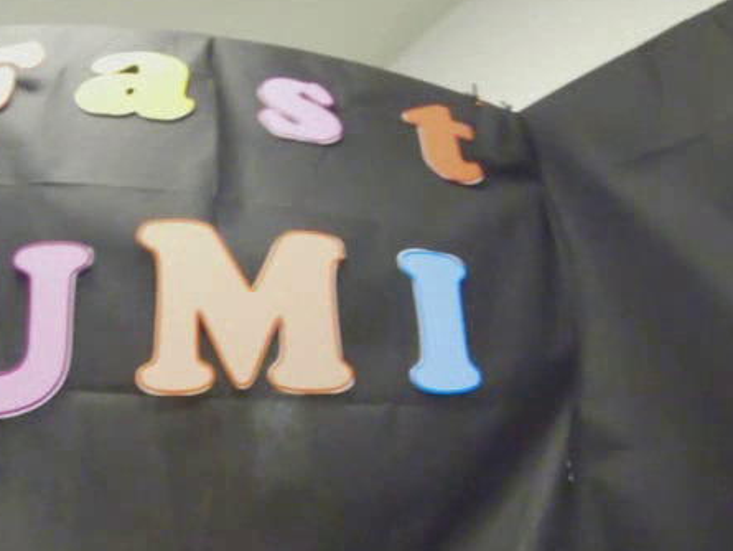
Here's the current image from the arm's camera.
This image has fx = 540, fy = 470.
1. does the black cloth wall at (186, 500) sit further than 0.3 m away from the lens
Yep.
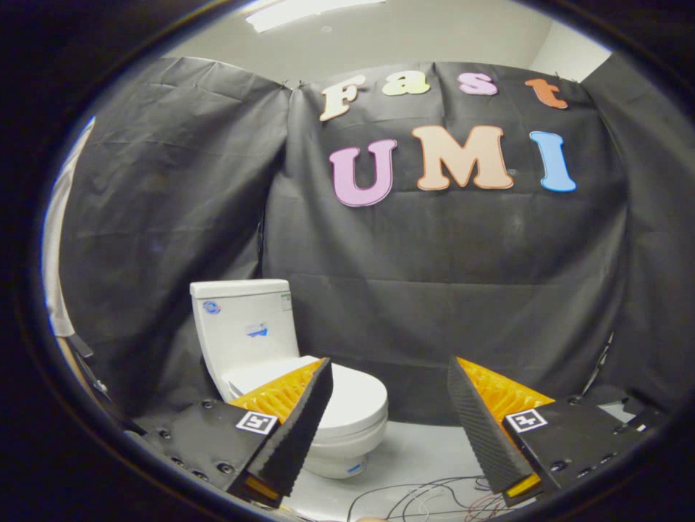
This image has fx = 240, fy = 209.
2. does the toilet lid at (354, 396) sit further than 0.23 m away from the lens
Yep.
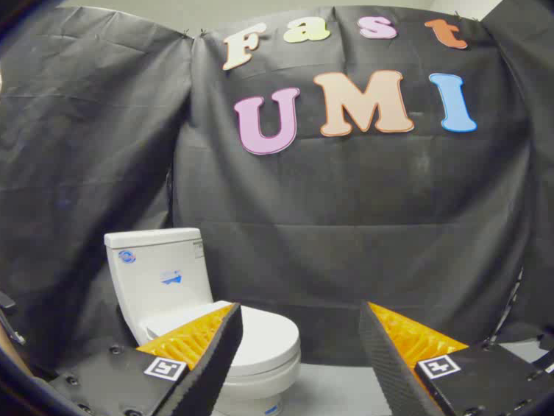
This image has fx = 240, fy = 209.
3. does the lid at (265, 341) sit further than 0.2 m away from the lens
Yep.
